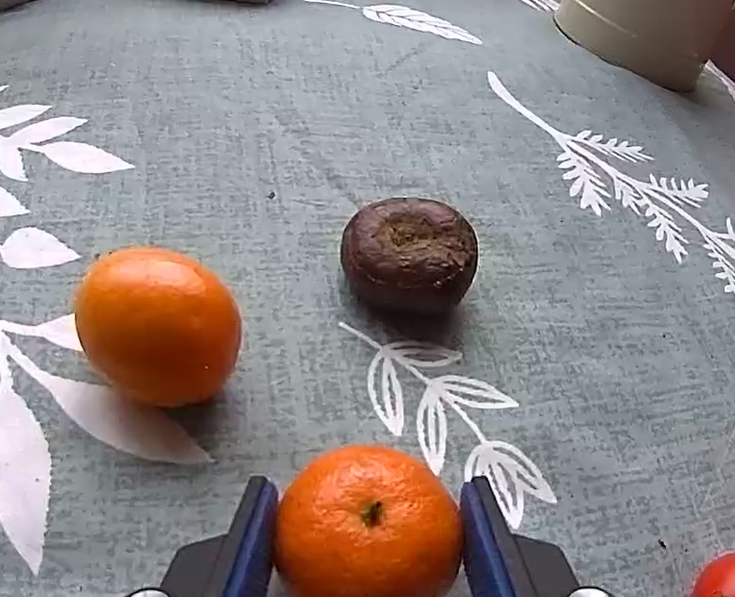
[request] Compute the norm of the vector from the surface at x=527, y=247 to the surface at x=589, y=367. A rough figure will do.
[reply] About 5 centimeters.
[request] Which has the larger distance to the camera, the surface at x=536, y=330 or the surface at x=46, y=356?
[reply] The surface at x=536, y=330 is deeper.
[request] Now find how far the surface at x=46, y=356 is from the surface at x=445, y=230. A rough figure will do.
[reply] Best guess: 12 centimeters.
